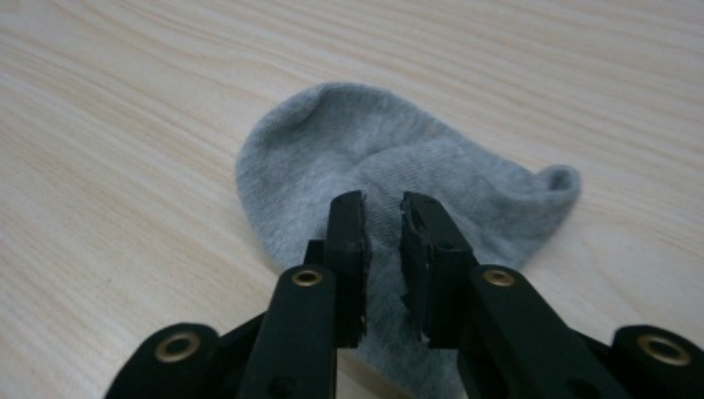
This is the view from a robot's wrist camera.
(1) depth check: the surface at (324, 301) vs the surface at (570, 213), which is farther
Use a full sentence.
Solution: From the camera's viewpoint, the farther of the surface at (324, 301) and the surface at (570, 213) is the surface at (570, 213).
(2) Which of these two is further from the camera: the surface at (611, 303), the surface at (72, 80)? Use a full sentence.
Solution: Looking at the surface at (611, 303) and the surface at (72, 80), the one further back is the surface at (72, 80).
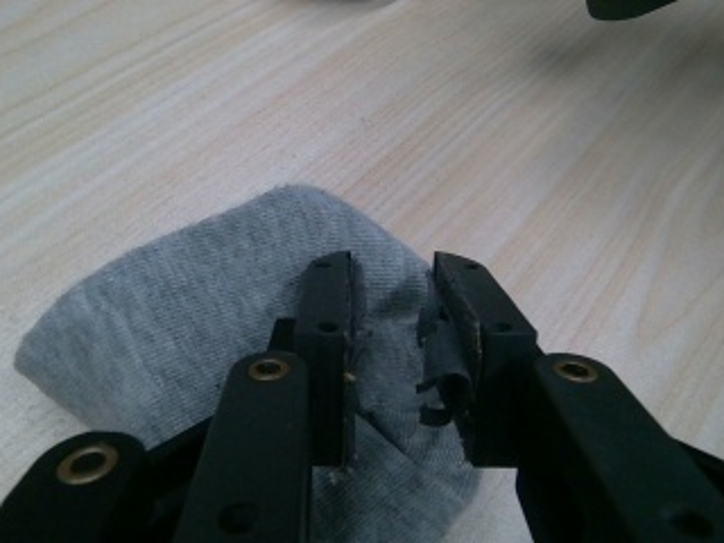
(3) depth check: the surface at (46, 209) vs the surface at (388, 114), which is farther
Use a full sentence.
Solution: From the camera's viewpoint, the farther of the surface at (46, 209) and the surface at (388, 114) is the surface at (388, 114).
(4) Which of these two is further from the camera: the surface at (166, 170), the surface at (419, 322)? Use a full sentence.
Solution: Looking at the surface at (166, 170) and the surface at (419, 322), the one further back is the surface at (166, 170).
